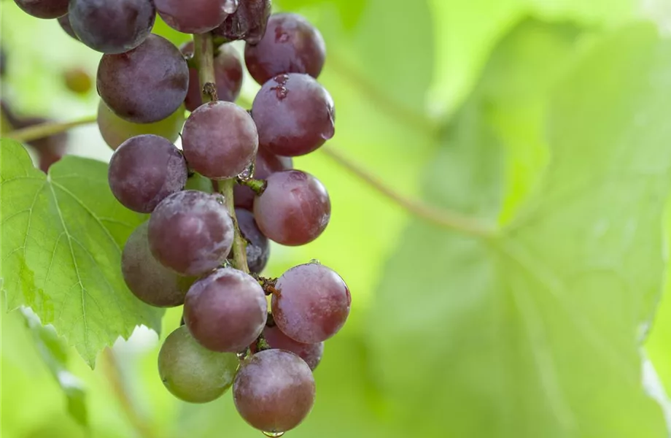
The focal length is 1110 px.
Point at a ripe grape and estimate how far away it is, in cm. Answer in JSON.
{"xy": [144, 81], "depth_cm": 21.0}
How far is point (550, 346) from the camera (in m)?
0.346
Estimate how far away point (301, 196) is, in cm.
20.9
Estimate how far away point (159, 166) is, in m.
0.206
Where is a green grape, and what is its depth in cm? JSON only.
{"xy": [131, 129], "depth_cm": 22.6}
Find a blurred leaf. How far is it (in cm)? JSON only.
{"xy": [57, 364], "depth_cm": 26.2}
